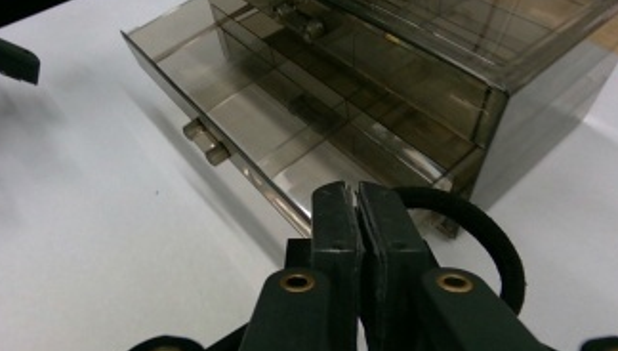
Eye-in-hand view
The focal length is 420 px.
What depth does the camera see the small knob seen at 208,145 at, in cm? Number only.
22.0
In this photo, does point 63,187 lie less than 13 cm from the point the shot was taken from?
No.
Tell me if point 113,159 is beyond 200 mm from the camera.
Yes.
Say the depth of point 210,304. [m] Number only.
0.218
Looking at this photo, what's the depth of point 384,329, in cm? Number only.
7.6
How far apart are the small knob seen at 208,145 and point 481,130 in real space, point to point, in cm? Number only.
13.4
